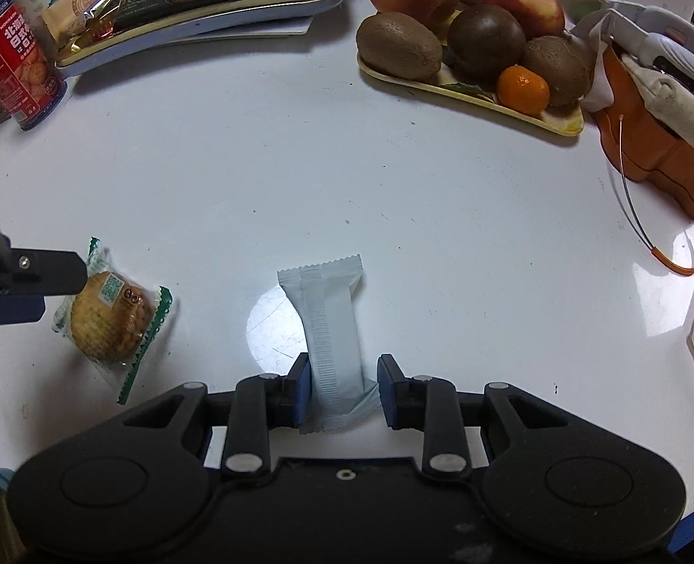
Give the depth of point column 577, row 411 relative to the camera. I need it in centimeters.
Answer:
Its depth is about 15.9 centimetres.
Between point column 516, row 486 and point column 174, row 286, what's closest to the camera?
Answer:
Closer: point column 516, row 486
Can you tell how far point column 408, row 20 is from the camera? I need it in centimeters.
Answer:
It's roughly 18.6 centimetres from the lens.
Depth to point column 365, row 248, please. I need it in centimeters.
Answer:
Point column 365, row 248 sits about 18.7 centimetres away.
